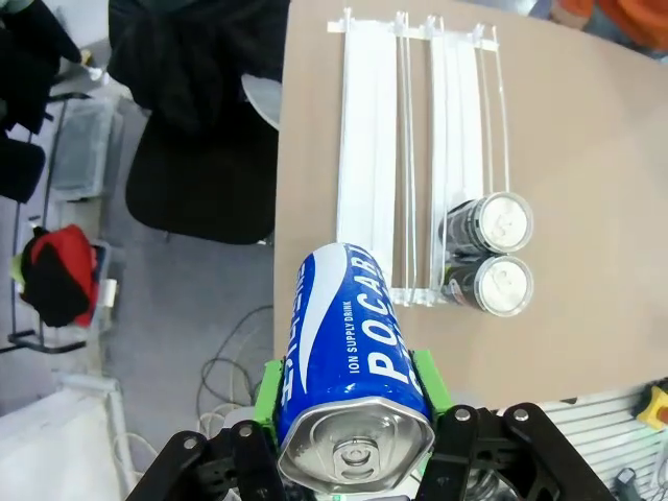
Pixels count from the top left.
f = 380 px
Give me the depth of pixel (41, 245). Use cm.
108 centimetres from the camera.

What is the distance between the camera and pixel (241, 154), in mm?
It's about 944 millimetres away.

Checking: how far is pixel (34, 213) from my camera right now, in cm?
I'd say 123 centimetres.

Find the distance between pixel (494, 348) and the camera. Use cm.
Its depth is about 47 centimetres.

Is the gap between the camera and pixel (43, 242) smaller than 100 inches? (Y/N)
Y.

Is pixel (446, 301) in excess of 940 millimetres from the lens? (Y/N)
N.

